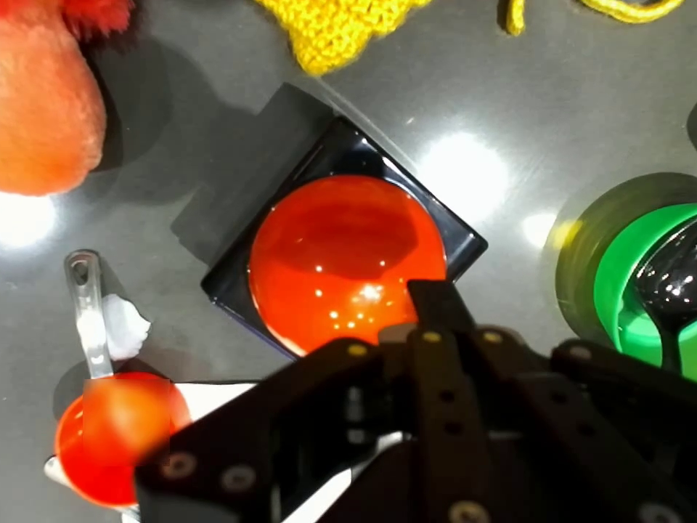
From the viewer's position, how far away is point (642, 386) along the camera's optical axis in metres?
0.110

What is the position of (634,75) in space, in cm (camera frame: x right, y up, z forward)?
(16.5, 10.8, 31.1)

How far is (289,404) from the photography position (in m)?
0.100

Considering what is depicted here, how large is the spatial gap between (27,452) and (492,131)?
373mm

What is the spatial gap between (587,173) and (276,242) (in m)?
0.212

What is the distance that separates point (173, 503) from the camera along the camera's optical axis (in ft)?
0.255

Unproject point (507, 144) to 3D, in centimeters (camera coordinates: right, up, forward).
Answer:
(9.4, 7.0, 31.8)

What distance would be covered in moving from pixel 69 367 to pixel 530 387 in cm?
32.8

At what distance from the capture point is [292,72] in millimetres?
297

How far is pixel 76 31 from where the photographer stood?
10.23 inches

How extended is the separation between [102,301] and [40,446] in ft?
0.403

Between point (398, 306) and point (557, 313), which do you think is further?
point (557, 313)

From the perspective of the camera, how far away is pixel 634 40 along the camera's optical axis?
305mm

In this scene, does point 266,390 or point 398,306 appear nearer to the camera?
point 266,390

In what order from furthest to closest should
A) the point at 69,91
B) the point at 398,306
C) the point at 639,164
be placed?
the point at 639,164 → the point at 69,91 → the point at 398,306

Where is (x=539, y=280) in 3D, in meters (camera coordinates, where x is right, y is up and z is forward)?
(0.124, -0.012, 0.348)

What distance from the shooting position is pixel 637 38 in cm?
30.5

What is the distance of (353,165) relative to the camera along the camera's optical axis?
0.243m

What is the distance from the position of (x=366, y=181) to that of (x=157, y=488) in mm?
168

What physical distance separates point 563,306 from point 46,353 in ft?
1.113

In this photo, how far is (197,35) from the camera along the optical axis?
0.287 metres

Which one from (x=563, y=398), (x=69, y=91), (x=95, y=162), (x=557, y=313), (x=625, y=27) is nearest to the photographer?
(x=563, y=398)
